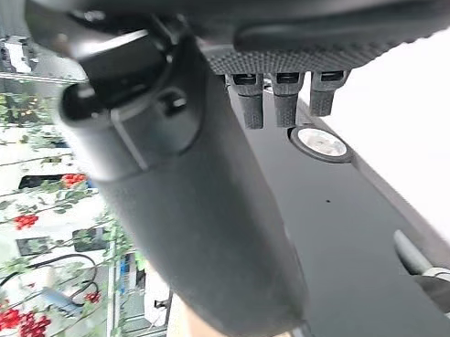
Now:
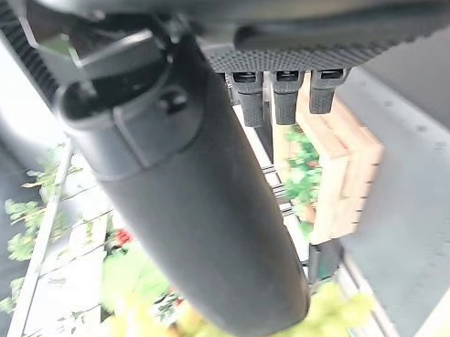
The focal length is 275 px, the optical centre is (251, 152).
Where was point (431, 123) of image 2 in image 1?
hidden
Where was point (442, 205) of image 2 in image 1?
hidden
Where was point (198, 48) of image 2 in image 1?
on the gripper
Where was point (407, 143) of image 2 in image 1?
hidden
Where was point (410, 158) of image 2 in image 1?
hidden
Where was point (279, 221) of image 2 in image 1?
on the gripper
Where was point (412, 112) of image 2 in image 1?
hidden
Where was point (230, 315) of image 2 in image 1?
on the gripper
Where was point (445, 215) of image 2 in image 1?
hidden
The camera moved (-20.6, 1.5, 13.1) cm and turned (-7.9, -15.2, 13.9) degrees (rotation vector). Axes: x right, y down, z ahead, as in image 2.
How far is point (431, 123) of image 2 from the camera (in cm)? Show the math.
Match in image 1: hidden, so can't triangulate
Depth by eye ≈ 48.4 cm
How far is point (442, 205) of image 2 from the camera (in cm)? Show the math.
Match in image 1: hidden, so can't triangulate
Depth by eye ≈ 50.6 cm
